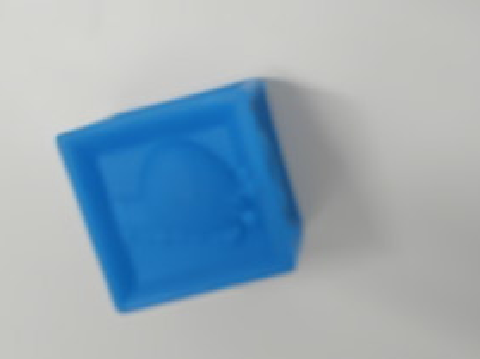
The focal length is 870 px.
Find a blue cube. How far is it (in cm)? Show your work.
Position in the image: (179, 181)
Opposite edges: (159, 105), (209, 289)
Apparent span = sqrt((209 - 159)^2 + (289 - 105)^2) = 191 px
Physical span ≈ 5.4 cm
Depth = focal length * physical span / apparent span = 870 * 5.4 / 191 = 24.6 cm
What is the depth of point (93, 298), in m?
0.308
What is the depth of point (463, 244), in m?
0.302
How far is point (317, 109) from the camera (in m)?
0.291
